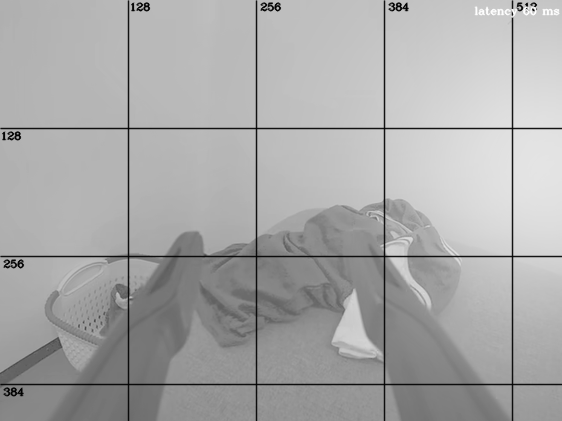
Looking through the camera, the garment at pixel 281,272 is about 36.1 centimeters away.
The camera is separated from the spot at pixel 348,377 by 31.6 centimeters.
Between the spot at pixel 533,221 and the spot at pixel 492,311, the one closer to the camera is the spot at pixel 492,311.
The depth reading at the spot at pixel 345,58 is 63.9 centimeters.
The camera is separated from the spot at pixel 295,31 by 65.6 centimeters.
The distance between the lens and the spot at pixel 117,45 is 60.7 centimeters.
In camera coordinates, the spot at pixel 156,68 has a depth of 68.5 centimeters.
